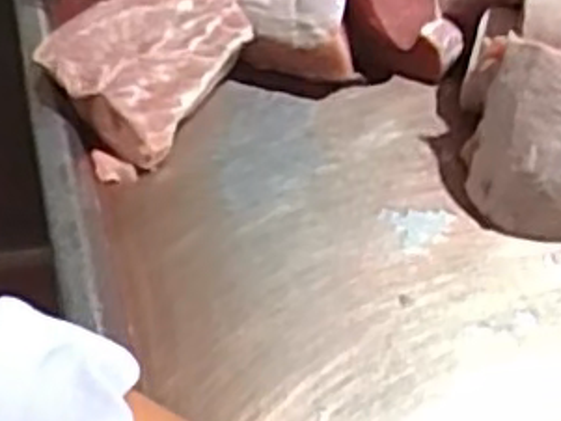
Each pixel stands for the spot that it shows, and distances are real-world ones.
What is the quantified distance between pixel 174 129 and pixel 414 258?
22.4cm

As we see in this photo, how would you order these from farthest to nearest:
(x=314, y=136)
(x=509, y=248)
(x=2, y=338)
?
(x=314, y=136) > (x=509, y=248) > (x=2, y=338)

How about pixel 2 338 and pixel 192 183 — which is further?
pixel 192 183

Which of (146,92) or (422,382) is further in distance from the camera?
(146,92)

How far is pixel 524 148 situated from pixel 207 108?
0.918ft

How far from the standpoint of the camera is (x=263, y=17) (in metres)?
0.965

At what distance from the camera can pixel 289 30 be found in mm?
954

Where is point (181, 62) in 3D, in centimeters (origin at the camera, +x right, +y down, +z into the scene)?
(-8.3, -12.4, 90.4)

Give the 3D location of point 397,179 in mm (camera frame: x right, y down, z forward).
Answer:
(98, -26, 894)

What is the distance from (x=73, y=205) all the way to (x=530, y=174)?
13.99 inches

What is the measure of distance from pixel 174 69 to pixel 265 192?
0.131m

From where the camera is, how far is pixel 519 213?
0.846m

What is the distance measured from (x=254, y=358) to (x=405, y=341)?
0.109m

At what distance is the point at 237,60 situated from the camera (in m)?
0.972

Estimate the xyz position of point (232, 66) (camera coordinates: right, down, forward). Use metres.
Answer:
(-0.044, -0.130, 0.973)

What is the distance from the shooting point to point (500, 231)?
85.4cm

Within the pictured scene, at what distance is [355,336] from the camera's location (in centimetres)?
76.3

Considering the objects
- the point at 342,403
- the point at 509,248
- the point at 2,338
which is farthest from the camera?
the point at 509,248

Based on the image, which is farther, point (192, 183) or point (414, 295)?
point (192, 183)

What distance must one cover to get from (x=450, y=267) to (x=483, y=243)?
4.2 centimetres

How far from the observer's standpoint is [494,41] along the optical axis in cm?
88.0

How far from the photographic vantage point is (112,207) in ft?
2.787

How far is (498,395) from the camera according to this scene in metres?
0.746
